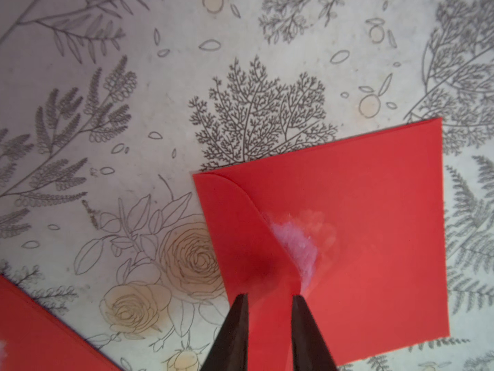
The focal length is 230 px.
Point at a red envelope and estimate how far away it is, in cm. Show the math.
Pixel: (365, 209)
Endpoints: (223, 280), (444, 228)
Span in pixels = sqrt((444 - 223)^2 + (280 - 228)^2) = 227 px
Actual span ≈ 10.8 cm
Distance from the camera = focal length * actual span / span in pixels = 230 * 10.8 / 227 = 10.9 cm
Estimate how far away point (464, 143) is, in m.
0.103
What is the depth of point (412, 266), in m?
0.114
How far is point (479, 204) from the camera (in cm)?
11.0
